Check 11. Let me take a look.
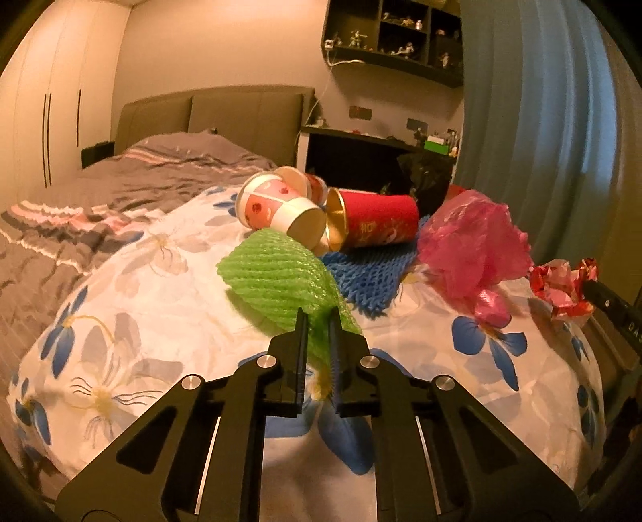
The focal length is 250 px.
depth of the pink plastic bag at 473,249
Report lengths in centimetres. 16.8 cm
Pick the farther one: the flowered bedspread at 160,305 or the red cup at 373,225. the red cup
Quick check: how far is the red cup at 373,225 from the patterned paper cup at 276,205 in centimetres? 9.1 cm
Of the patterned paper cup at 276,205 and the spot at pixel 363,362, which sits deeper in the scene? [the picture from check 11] the patterned paper cup at 276,205
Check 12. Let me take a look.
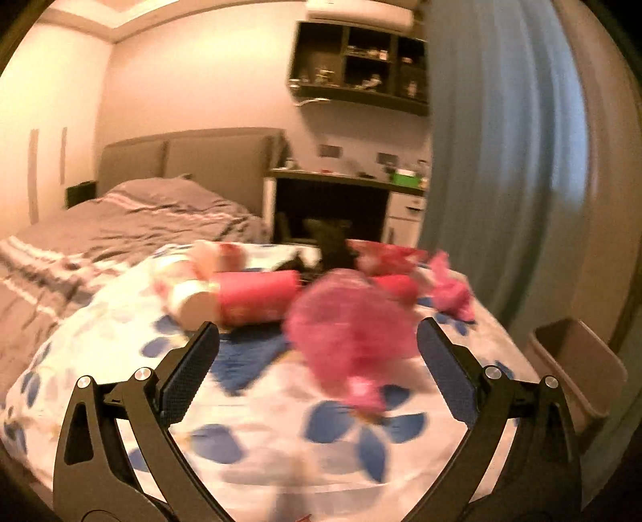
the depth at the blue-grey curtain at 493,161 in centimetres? 69.5 cm
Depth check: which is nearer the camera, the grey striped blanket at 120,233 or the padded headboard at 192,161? the grey striped blanket
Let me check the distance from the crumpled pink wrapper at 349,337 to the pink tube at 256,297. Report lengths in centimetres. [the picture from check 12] 9.8 cm
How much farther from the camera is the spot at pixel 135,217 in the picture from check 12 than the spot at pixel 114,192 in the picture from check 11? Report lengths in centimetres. 36.7 cm
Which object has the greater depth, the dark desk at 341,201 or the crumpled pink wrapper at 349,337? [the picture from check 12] the dark desk
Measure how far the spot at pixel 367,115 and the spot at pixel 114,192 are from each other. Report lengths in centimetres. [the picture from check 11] 173.1 cm
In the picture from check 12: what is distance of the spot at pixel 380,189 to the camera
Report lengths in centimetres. 141.6 cm
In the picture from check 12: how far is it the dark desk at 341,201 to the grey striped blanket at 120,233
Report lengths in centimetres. 131.4 cm
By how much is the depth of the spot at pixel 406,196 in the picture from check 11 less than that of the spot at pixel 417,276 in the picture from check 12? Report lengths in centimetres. 20.4 cm
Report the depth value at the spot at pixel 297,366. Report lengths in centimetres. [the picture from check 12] 20.9 cm
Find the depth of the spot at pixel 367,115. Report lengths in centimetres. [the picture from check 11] 163.4 cm
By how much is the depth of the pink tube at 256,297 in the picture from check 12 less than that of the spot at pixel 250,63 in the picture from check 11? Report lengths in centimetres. 119.8 cm
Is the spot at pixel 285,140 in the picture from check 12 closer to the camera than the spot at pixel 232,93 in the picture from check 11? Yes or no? no
